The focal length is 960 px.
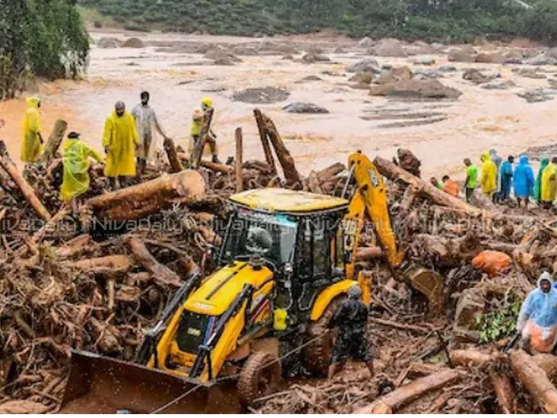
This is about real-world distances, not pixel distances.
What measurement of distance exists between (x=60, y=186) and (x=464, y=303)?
5.86m

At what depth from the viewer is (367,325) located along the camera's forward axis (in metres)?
11.2

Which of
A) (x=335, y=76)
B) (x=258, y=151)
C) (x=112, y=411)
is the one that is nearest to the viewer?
(x=112, y=411)

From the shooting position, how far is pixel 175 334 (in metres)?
9.36

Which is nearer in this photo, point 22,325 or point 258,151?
point 22,325

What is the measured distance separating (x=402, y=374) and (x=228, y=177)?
6.39 metres

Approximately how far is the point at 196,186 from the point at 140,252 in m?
1.24

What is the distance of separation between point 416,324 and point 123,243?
399 centimetres

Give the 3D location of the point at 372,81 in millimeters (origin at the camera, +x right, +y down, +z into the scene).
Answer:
(4983, -6774, 50570)

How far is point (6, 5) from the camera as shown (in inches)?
1392

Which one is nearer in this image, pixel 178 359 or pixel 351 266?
pixel 178 359

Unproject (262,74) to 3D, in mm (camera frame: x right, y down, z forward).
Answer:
(-877, -7581, 54082)

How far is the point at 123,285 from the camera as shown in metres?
11.7

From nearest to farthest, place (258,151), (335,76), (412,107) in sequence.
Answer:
(258,151), (412,107), (335,76)

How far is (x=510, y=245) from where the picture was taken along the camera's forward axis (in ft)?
44.4

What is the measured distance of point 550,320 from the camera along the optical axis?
9636 mm

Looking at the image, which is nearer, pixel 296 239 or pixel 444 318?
pixel 296 239

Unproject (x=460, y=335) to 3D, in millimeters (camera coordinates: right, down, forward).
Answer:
(2194, 1523, 11536)

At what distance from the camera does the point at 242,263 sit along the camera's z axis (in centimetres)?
1004

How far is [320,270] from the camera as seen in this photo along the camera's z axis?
34.5 feet

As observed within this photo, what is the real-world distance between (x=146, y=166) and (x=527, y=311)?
7.07 meters

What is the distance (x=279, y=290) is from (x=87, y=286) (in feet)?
8.32

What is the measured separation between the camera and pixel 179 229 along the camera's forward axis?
12.9 m
